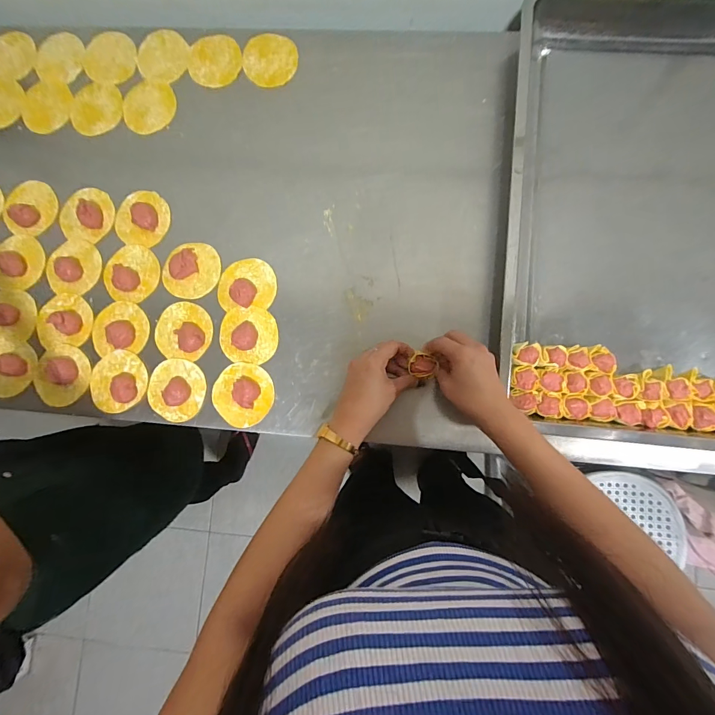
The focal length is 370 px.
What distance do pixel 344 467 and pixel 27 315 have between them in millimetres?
511

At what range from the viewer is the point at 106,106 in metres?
0.565

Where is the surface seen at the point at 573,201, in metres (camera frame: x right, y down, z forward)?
(0.297, -0.215, 0.509)

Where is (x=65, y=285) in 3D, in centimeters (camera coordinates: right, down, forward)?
(-42.1, -10.4, 53.3)

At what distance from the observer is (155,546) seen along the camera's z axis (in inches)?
49.60

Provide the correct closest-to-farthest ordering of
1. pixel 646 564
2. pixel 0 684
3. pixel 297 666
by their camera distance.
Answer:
pixel 297 666
pixel 646 564
pixel 0 684

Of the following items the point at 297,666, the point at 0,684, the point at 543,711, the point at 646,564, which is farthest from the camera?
the point at 0,684

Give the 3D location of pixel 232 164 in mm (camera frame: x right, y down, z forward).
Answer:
(-186, -285, 548)

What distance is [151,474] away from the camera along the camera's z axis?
64.4 centimetres

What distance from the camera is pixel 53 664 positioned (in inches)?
52.60

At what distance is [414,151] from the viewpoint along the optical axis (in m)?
0.541

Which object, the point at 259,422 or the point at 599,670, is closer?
the point at 599,670

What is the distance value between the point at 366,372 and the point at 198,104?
1.582ft

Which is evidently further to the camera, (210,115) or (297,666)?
(210,115)

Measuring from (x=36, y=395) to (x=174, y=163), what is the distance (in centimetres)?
38.8

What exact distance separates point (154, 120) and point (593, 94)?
694 mm

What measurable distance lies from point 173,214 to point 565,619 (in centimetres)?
61.9

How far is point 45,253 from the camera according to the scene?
546mm

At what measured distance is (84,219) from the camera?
53.1 cm

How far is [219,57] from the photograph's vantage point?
1.839 ft

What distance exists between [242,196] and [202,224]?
0.234 feet

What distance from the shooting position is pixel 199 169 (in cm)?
55.1

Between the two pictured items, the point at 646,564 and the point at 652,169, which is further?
the point at 652,169
